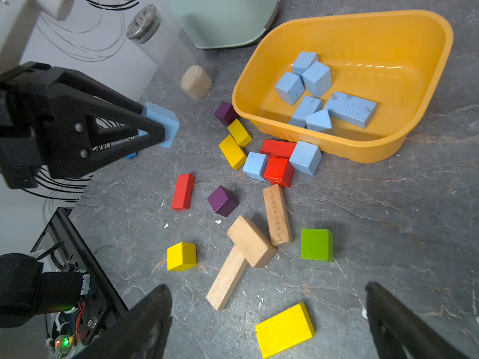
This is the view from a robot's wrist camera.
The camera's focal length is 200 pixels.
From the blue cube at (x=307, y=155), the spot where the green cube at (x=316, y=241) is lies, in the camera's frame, 0.1 inches right, 3.6 inches down and 1.7 inches back.
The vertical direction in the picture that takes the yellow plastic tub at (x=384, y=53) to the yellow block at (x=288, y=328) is down.
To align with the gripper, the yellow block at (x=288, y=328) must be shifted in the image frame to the left.
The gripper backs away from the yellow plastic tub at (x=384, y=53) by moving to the left.
